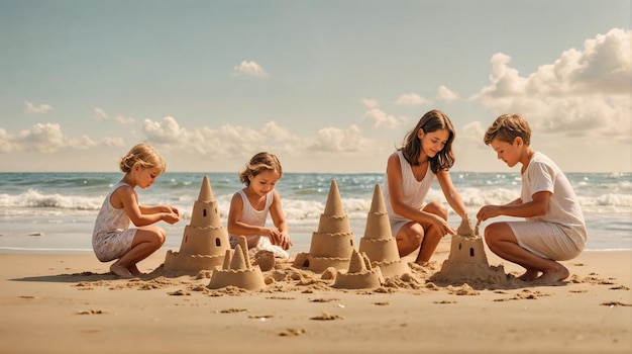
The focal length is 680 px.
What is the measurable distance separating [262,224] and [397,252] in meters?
1.47

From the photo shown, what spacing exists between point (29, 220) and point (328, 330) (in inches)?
435

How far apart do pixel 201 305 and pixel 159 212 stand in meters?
2.16

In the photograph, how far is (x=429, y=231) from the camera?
6625 millimetres

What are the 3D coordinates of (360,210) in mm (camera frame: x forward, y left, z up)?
(17859, -1172, -883)

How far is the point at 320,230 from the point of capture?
20.3 feet

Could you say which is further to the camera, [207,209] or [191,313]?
[207,209]

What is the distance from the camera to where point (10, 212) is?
16.1 m

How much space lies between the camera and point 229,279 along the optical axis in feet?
17.2

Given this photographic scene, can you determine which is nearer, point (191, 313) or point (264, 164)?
point (191, 313)

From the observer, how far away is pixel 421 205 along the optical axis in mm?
6672

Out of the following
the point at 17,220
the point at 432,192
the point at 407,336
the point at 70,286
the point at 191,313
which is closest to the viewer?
the point at 407,336

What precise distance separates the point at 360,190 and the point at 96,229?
1839 centimetres

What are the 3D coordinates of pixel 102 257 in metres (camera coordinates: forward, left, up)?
(6.25, 1.95, -0.73)

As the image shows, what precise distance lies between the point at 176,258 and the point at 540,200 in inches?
126

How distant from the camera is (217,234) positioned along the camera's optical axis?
6230 mm

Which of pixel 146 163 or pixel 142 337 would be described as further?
pixel 146 163

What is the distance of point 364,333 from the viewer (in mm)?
3762

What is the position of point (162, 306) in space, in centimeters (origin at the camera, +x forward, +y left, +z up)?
(461, 104, -87)

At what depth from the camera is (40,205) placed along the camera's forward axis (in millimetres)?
19766

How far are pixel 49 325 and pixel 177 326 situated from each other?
30.1 inches

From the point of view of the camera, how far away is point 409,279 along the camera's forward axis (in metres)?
5.46

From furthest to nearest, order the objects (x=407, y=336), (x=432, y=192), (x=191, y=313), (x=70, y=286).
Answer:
(x=432, y=192), (x=70, y=286), (x=191, y=313), (x=407, y=336)
